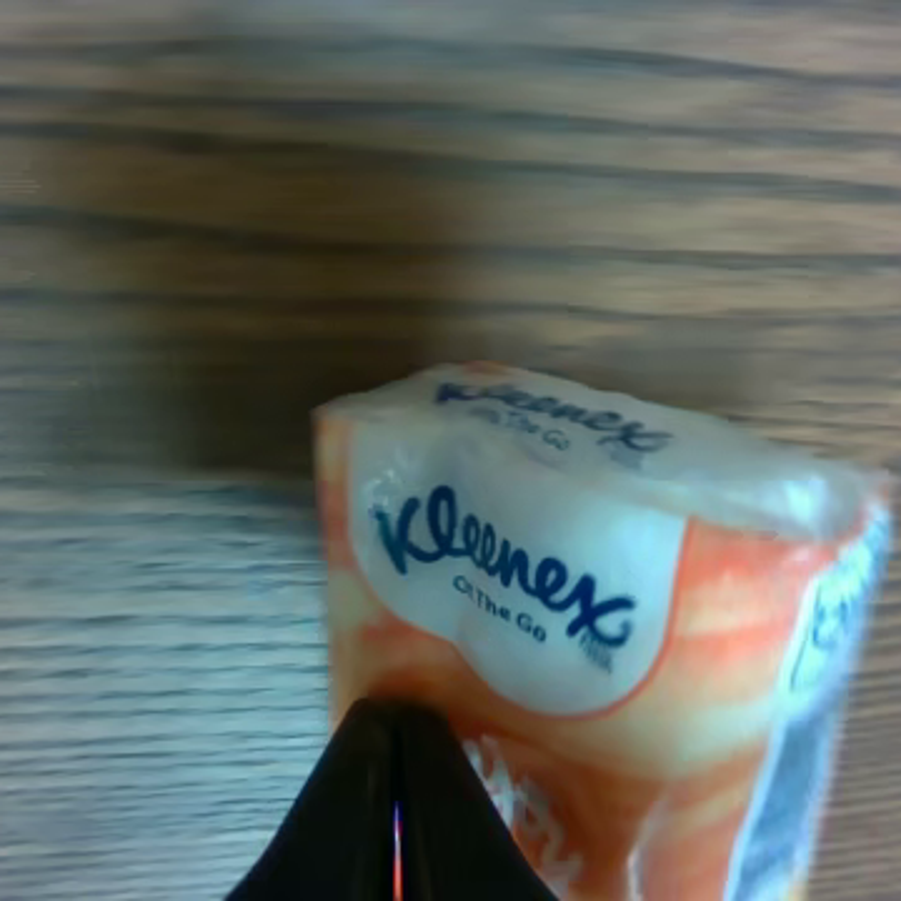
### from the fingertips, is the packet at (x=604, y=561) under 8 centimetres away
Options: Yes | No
Yes

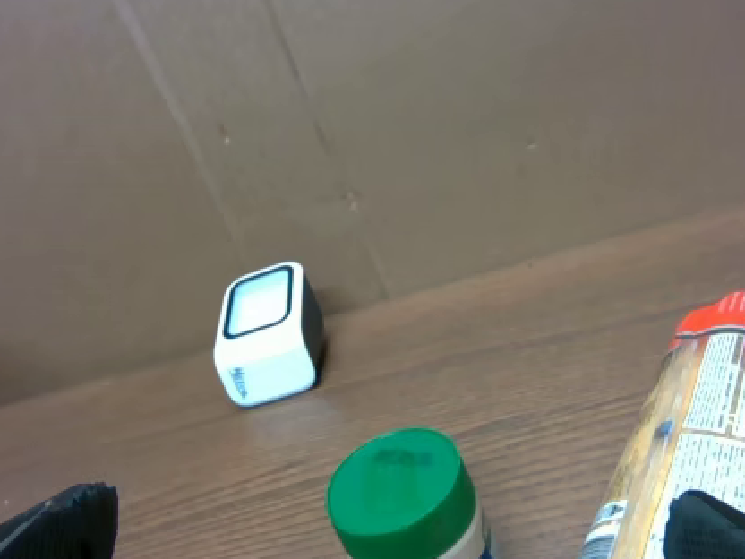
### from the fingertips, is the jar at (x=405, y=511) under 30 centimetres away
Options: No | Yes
Yes

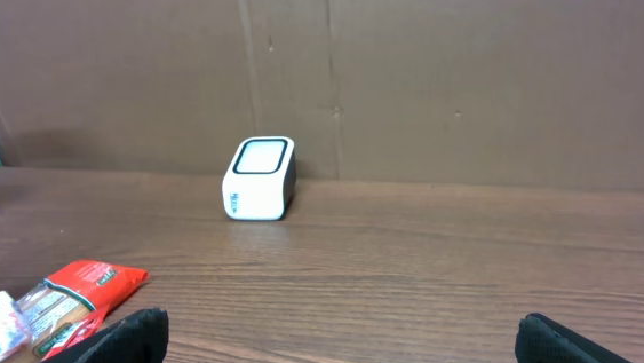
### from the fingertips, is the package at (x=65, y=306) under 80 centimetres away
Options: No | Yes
Yes

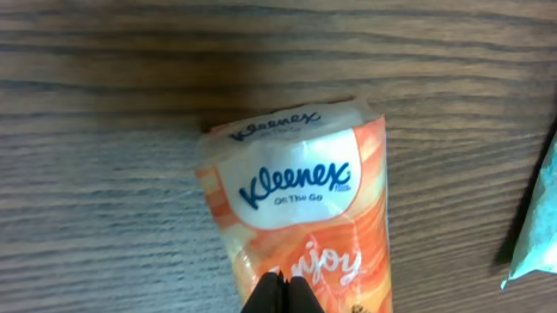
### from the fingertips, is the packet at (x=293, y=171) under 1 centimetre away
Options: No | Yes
No

